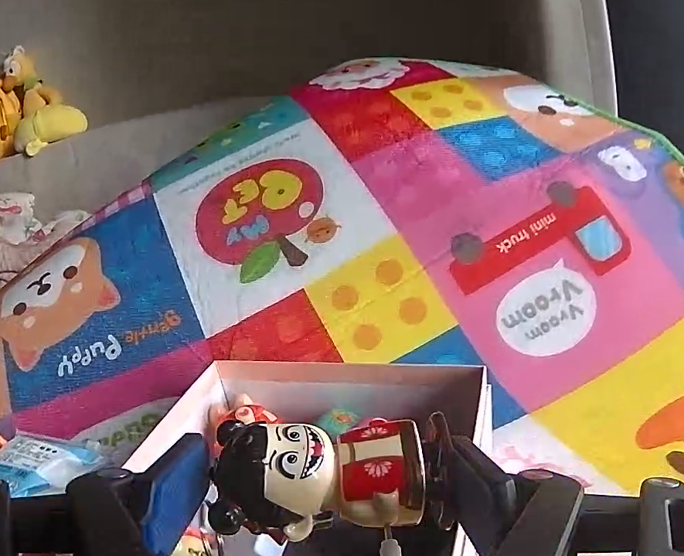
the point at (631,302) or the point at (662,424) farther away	the point at (631,302)
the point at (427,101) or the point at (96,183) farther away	the point at (96,183)
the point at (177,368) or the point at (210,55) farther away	the point at (210,55)
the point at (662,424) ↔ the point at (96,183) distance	1.244 metres
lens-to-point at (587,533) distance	0.080 metres
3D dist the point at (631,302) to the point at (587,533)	0.425 metres
